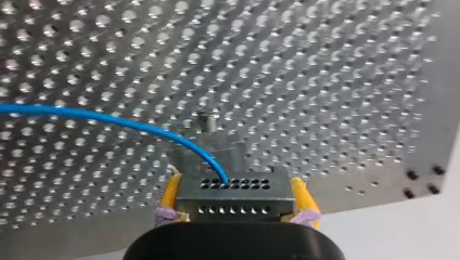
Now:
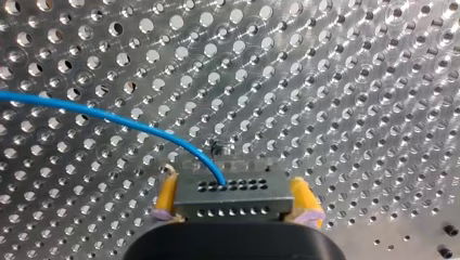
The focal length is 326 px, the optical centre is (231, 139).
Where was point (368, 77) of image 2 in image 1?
[330, 49]
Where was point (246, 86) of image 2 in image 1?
[223, 63]
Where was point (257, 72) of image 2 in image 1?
[231, 50]
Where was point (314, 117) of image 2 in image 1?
[284, 86]
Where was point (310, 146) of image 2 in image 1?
[284, 111]
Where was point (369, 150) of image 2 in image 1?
[335, 111]
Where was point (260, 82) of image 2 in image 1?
[235, 59]
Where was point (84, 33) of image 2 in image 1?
[77, 26]
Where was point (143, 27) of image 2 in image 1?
[128, 18]
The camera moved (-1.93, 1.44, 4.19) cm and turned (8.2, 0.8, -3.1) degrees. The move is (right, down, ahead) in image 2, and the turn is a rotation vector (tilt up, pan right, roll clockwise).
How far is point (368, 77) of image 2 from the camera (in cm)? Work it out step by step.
In image 1: (330, 49)
Lens distortion: small
Corrected for the turn = (330, 49) rotated by (-8.2, -0.8, 3.1) degrees = (326, 103)
Disparity in x = 326 - 368 = -42 px
Pixels from centre = 326 - 231 = 95 px
Depth = (focal length · move right - pixels from centre · move ahead) / disparity = (326 · (-1.93) - 95 · 4.19) / (-42) = (-629.18 - 398.05) / (-42) = -1027.23 / (-42) = 24.5 cm
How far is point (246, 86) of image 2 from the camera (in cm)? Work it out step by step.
In image 1: (223, 63)
Lens distortion: small
Corrected for the turn = (223, 63) rotated by (-8.2, -0.8, 3.1) degrees = (221, 110)
Disparity in x = 221 - 246 = -25 px
Pixels from centre = 221 - 231 = -10 px
Depth = (focal length · move right - pixels from centre · move ahead) / disparity = (326 · (-1.93) - (-10) · 4.19) / (-25) = (-629.18 - (-41.9)) / (-25) = -587.28 / (-25) = 23.5 cm
